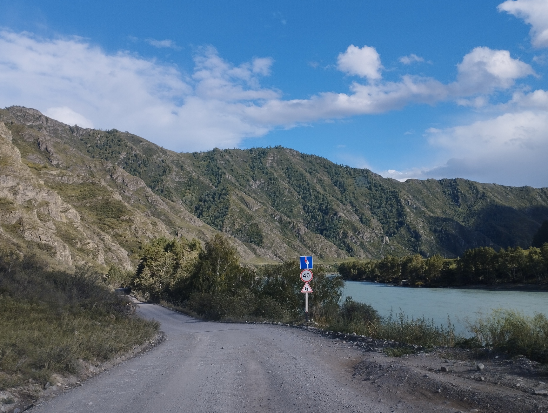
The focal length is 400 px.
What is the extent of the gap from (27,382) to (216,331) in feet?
33.4

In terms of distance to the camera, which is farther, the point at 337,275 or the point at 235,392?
the point at 337,275

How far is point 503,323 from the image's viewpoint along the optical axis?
9719 millimetres

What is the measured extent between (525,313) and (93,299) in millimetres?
33402

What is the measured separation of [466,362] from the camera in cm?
781

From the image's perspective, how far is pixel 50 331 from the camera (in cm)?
971

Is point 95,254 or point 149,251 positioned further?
point 95,254

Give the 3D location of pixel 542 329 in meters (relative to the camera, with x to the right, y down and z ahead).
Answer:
(5.65, 2.59, 8.41)

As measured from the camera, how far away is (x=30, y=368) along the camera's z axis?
7.17 metres

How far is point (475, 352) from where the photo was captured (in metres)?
8.41

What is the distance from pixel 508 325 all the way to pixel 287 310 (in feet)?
49.2

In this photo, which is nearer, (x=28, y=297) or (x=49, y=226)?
(x=28, y=297)

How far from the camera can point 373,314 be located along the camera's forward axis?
20.5m

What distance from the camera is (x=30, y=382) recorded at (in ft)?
22.3

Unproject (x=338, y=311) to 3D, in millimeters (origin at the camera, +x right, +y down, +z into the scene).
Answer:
(3241, 5237, 20148)

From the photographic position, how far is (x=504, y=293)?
6964 cm

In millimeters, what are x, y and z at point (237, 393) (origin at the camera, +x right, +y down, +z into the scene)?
(-576, 2983, 6502)

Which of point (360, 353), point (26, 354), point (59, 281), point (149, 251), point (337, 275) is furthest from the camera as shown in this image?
point (149, 251)

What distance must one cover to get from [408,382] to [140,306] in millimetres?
35338

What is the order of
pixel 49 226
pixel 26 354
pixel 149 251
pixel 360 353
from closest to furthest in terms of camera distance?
1. pixel 26 354
2. pixel 360 353
3. pixel 149 251
4. pixel 49 226

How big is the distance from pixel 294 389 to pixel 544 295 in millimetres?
70892

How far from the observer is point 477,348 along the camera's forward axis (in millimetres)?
8855

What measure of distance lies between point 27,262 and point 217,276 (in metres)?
13.7
